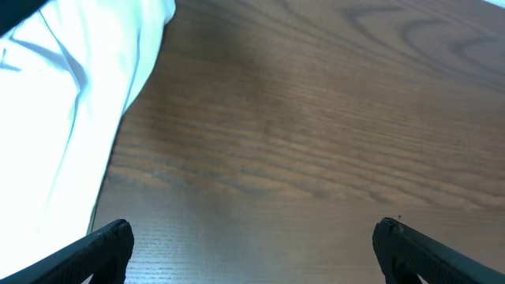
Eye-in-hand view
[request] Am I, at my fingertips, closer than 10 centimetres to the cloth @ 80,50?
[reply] no
